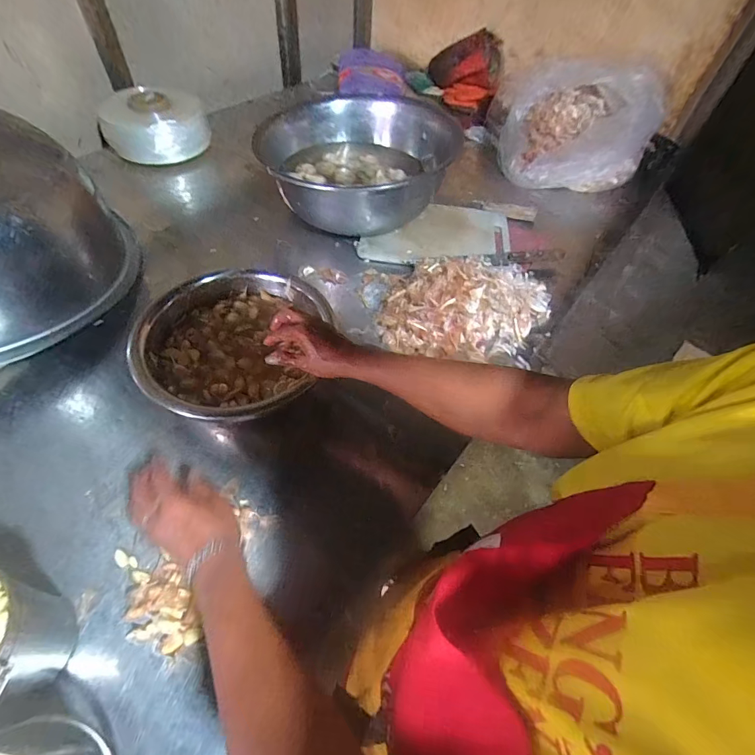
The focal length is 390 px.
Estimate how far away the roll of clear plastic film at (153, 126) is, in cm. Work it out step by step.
Edges: (98, 126), (209, 126)
Physical size ≈ 28.8 cm
Size in pixels = 209 − 98 = 111 px
Depth = focal length × physical size ÷ size in pixels = 390 × 28.8 ÷ 111 = 101.2 cm
